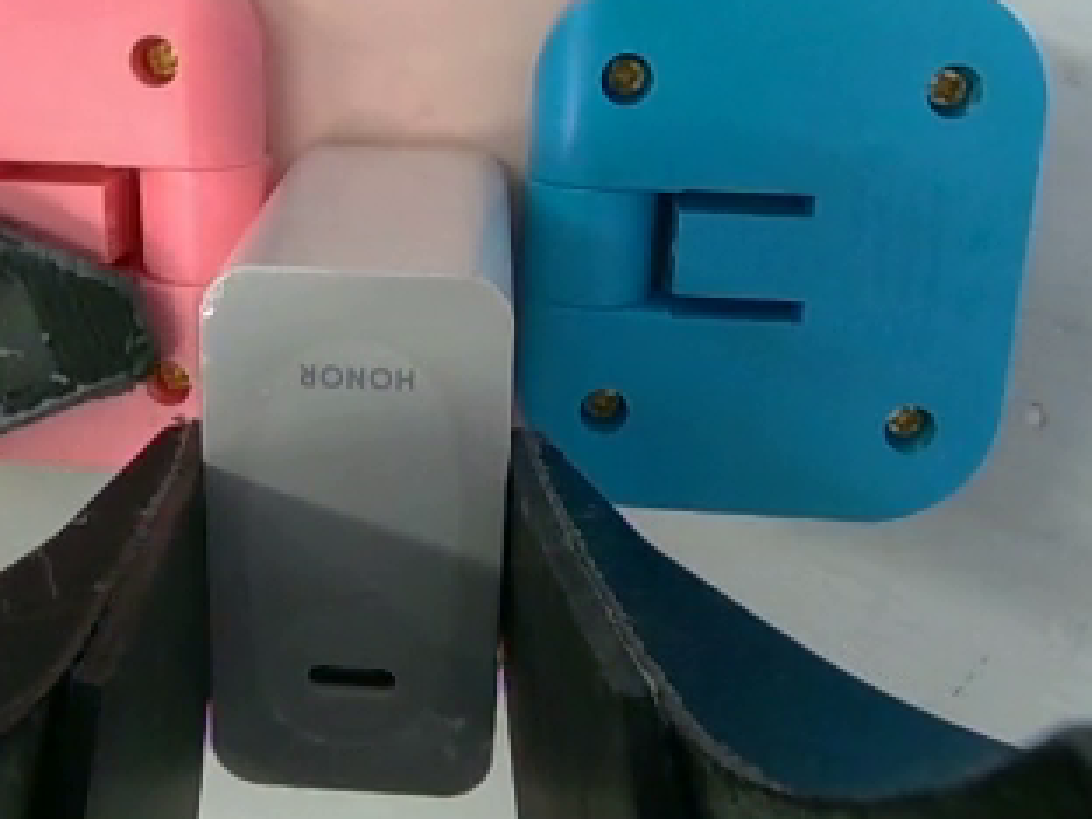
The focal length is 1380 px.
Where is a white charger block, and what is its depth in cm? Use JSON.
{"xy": [362, 309], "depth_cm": 12.5}
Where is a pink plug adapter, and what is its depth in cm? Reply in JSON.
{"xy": [75, 92], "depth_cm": 16.1}
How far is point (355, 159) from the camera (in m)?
0.17
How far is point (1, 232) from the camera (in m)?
0.16
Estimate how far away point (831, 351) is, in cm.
15.5
